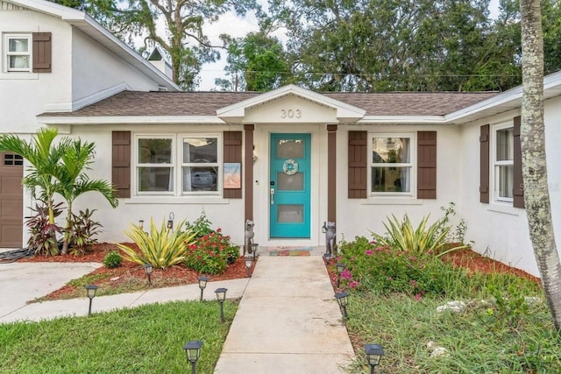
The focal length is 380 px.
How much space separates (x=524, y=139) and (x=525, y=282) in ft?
7.81

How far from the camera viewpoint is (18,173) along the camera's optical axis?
755 centimetres

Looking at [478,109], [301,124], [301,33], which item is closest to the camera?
[478,109]

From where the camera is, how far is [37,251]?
267 inches

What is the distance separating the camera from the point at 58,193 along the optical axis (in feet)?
23.1

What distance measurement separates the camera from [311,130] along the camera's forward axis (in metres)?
7.46

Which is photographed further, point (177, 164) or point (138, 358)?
point (177, 164)

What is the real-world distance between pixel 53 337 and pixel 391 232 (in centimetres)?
531

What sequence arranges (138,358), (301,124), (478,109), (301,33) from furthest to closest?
(301,33)
(301,124)
(478,109)
(138,358)

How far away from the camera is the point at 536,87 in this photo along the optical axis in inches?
117

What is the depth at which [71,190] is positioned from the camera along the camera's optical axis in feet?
22.0

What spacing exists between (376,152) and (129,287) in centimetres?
511

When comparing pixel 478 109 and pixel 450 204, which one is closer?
pixel 478 109

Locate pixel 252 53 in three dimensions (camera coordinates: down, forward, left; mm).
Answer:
(-7325, 20703, 1518)

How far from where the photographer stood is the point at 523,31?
302cm

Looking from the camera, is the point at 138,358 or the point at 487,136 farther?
the point at 487,136

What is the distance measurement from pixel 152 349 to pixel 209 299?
4.41ft

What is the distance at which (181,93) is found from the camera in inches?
378

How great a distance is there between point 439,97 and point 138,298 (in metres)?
7.91

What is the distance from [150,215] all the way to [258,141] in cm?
264

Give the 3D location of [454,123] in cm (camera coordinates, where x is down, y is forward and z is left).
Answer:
(-123, 736, -340)

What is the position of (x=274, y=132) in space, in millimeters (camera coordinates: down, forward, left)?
(-1085, 7516, 114)

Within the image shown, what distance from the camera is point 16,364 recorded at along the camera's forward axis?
298 centimetres
